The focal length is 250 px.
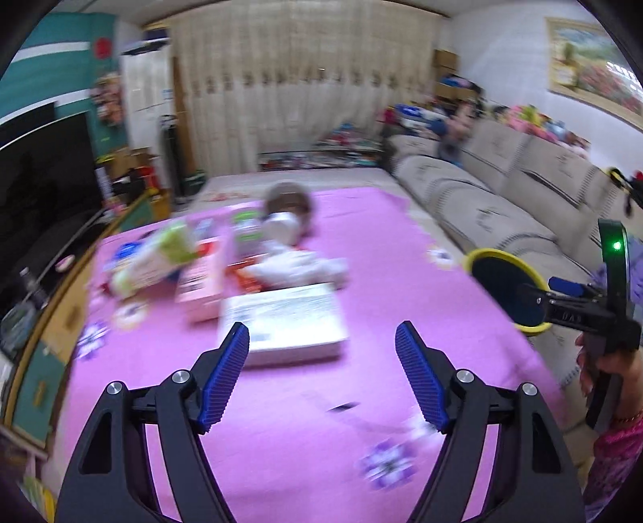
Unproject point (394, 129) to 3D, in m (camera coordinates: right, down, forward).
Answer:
(0.723, -1.310, 2.047)

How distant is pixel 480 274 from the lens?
0.488 m

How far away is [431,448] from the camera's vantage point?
16.1 cm

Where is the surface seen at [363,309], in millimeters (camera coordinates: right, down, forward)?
(55, 54, 296)

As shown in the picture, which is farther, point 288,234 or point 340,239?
point 340,239

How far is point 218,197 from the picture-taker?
1.899 meters

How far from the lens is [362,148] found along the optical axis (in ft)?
7.769

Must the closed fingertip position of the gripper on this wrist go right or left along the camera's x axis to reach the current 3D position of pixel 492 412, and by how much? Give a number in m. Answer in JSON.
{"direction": "right", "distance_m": 0.058}

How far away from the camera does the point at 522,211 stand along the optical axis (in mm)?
1113

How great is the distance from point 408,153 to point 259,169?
151.3 cm

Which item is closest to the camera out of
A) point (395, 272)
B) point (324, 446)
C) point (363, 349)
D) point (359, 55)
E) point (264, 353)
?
point (324, 446)

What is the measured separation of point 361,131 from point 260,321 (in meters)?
2.828

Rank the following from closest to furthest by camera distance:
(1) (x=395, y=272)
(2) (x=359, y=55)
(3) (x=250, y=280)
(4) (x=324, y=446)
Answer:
(4) (x=324, y=446) → (3) (x=250, y=280) → (1) (x=395, y=272) → (2) (x=359, y=55)

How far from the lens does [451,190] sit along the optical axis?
1318 millimetres

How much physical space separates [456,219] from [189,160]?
102.05 inches

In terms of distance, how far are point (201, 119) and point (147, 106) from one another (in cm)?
71.7

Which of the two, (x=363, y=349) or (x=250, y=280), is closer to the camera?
(x=363, y=349)

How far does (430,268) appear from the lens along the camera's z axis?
0.355 meters

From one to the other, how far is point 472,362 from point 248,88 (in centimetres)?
290.3

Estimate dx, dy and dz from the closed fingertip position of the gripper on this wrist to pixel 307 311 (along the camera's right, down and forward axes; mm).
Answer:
(-12, 13, 122)

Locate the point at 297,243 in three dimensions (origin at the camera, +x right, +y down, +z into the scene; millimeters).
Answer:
(-35, -35, 398)

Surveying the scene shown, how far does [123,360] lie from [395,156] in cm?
226.9

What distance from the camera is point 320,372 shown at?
23.1 cm

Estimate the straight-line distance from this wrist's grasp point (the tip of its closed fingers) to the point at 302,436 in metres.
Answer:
0.125

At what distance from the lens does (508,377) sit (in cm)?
20.4

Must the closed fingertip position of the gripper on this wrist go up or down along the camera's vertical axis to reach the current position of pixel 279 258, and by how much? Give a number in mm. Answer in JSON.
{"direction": "up", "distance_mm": 44}

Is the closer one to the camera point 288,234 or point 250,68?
point 288,234
